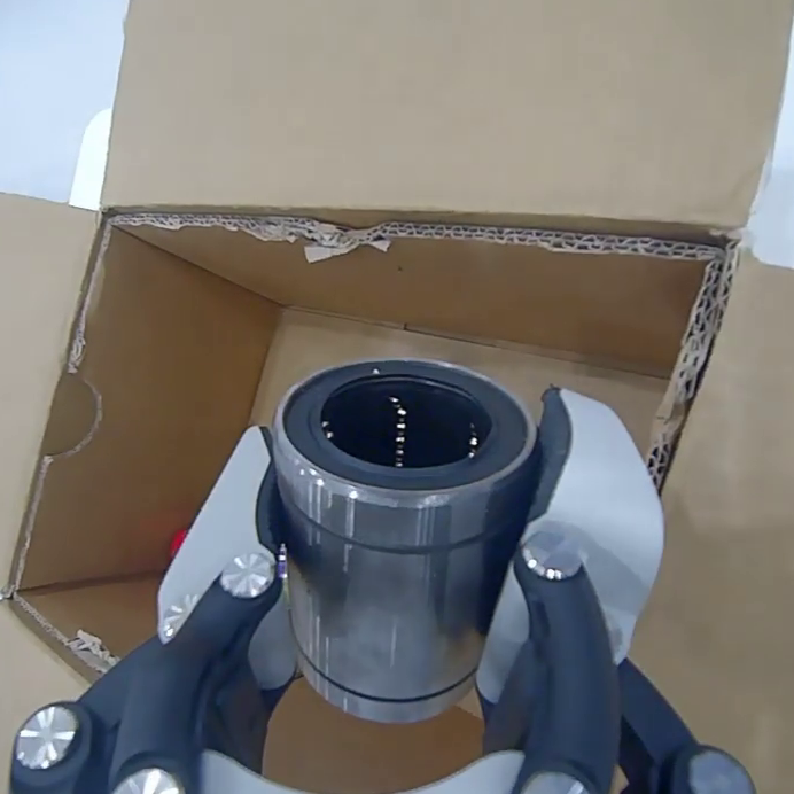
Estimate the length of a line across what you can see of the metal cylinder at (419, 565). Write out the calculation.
Physical span ≈ 7.9 cm
Endpoints: (392, 360), (439, 712)
Apparent span = sqrt((439 - 392)^2 + (712 - 360)^2) = 355 px
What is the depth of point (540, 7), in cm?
17.1
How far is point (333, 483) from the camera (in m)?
0.091
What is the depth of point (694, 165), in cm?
14.8
